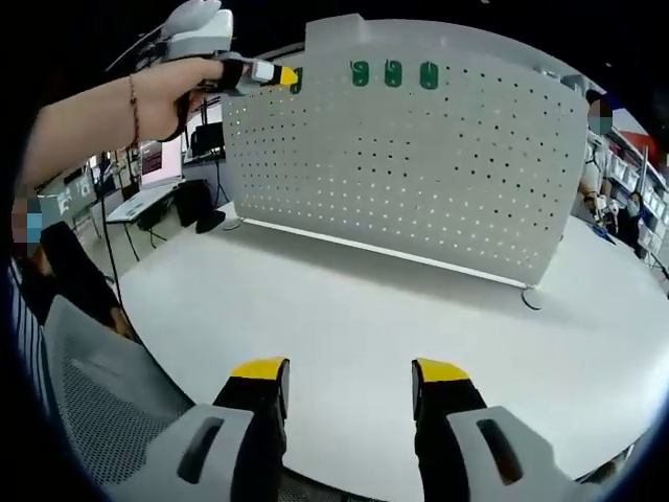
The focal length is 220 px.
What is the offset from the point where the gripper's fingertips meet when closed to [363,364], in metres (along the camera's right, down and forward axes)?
(0.006, 0.067, 0.103)

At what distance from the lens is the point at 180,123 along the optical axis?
14.0cm

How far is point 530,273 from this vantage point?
303 mm

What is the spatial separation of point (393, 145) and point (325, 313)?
0.869ft

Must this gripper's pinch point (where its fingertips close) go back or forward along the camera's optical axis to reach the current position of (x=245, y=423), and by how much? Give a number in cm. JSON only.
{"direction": "back", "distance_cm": 8.2}

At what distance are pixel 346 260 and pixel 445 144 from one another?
255mm

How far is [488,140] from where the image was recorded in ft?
0.771

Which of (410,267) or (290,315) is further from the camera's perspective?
(410,267)

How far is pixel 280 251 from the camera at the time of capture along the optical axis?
1.369 ft

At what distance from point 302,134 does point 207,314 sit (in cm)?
33.9

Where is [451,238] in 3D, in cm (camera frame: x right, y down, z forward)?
(17.3, -3.0, 34.4)

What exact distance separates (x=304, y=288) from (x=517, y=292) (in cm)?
37.8

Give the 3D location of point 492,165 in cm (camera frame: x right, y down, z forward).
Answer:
(21.1, -13.3, 25.2)

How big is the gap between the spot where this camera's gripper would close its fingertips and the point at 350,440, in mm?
122

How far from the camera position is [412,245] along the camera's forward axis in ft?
1.251

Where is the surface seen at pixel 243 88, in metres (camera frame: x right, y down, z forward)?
(-0.114, -0.184, 0.168)

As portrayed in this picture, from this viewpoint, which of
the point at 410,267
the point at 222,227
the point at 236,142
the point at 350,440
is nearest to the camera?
the point at 350,440

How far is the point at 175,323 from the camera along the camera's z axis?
0.255 meters

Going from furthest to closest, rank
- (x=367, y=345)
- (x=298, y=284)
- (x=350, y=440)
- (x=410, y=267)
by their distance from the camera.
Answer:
(x=410, y=267), (x=298, y=284), (x=367, y=345), (x=350, y=440)

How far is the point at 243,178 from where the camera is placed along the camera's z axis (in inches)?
17.99

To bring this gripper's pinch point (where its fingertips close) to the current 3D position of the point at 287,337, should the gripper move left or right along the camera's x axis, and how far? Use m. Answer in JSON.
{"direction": "left", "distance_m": 0.087}

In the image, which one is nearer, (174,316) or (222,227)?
(174,316)

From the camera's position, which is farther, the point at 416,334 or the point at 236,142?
the point at 236,142

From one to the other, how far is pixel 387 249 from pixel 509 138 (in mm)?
290

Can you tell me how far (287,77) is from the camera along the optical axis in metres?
0.203

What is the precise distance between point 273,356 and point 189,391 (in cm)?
12.3

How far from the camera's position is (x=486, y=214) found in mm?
295
